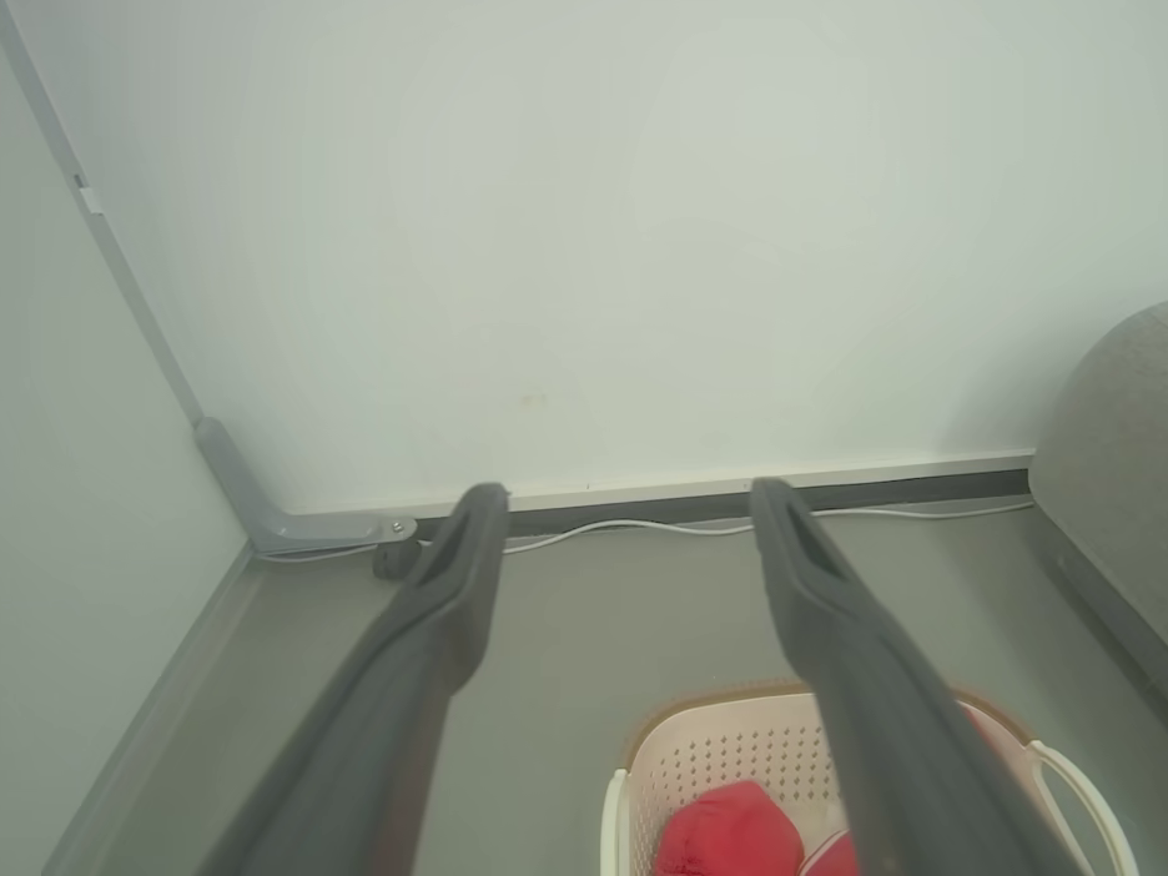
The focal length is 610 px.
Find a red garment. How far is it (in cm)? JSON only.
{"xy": [726, 832], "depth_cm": 46.4}
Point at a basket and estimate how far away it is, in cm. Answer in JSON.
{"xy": [715, 753], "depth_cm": 49.4}
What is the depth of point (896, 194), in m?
0.636
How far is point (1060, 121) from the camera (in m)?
0.600
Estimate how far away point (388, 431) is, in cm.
77.4
